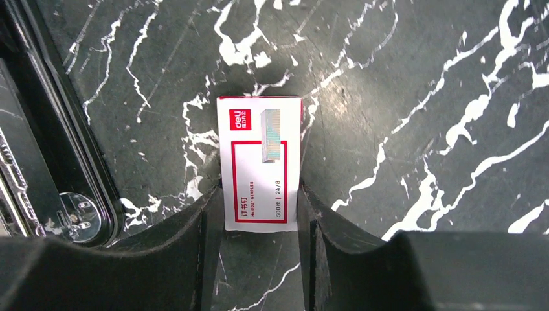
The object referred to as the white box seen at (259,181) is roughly 0.067 m long.
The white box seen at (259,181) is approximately 0.038 m in width.
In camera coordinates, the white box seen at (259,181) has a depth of 0.139 m.
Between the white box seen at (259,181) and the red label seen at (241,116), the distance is 0.033 m.
